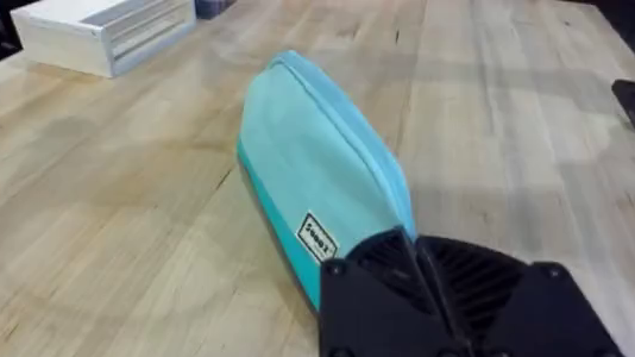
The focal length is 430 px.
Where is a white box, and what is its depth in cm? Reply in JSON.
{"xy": [92, 36], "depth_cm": 47.9}
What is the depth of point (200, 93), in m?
0.510
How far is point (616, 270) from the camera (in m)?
0.325
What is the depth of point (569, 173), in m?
0.436
